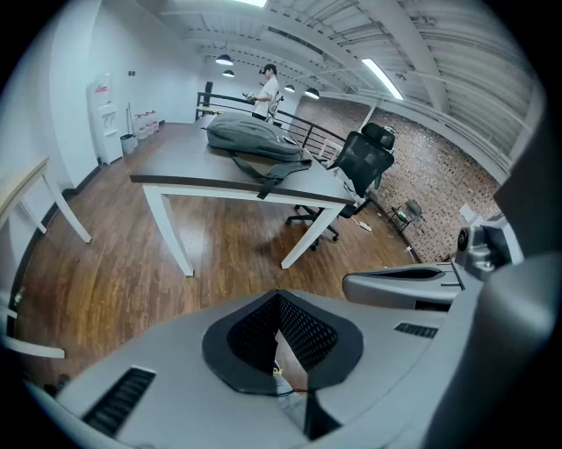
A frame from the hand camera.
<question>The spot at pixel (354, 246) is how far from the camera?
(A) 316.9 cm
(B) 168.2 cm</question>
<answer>(B)</answer>
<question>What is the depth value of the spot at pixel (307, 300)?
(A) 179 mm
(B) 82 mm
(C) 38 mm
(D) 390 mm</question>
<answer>(B)</answer>
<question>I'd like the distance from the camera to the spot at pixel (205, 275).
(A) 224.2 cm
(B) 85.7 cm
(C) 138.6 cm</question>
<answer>(B)</answer>
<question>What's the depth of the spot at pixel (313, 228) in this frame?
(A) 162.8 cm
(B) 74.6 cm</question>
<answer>(B)</answer>
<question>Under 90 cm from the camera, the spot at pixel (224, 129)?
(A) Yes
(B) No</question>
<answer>(A)</answer>
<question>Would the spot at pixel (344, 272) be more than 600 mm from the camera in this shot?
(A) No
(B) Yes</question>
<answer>(B)</answer>
